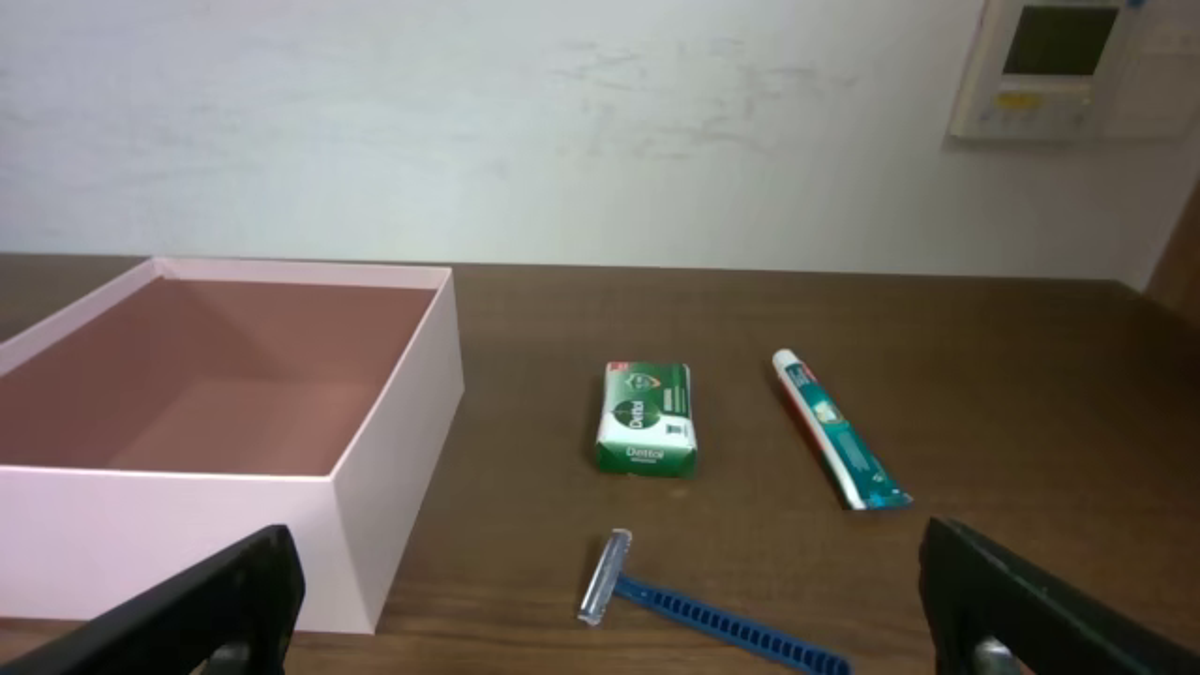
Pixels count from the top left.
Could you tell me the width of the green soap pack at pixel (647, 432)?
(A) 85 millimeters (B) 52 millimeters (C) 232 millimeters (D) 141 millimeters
(B)
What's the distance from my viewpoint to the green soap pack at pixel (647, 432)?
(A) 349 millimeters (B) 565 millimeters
(A)
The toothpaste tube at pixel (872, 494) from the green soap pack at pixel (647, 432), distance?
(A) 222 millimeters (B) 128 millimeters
(B)
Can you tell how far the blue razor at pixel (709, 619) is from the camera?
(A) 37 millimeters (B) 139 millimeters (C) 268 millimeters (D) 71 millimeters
(C)
